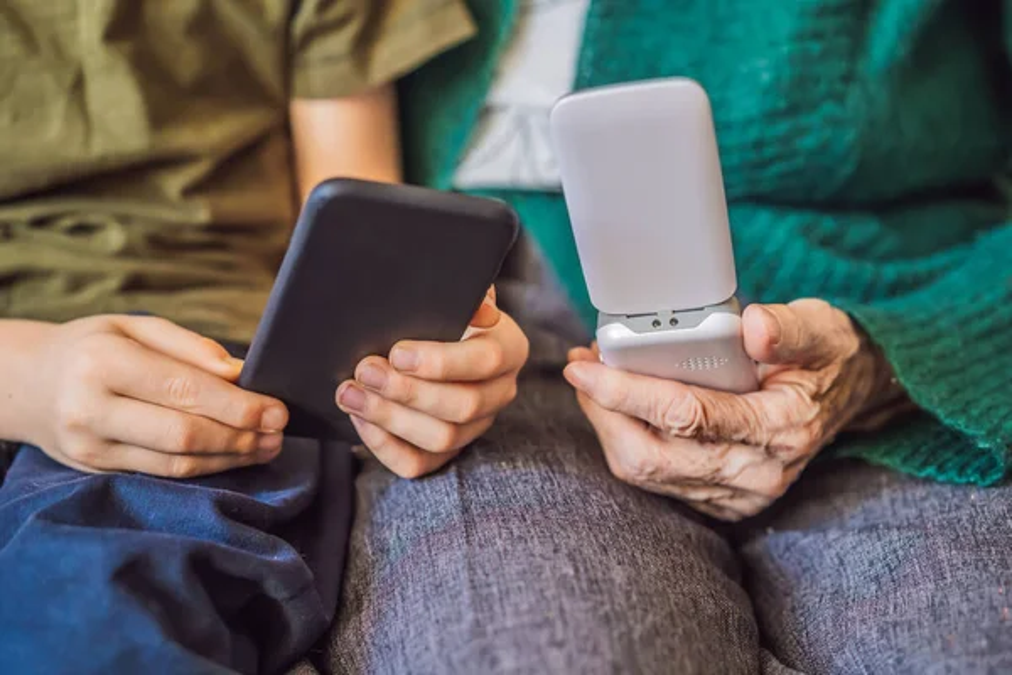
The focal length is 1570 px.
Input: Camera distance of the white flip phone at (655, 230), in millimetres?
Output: Around 672 millimetres.
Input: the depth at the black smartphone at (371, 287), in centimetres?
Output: Around 66.4 centimetres.
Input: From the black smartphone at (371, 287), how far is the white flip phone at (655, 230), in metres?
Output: Around 0.124 metres.
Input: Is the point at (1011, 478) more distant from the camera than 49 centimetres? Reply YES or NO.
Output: YES.
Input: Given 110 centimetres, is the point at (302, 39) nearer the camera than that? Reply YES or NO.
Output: YES.
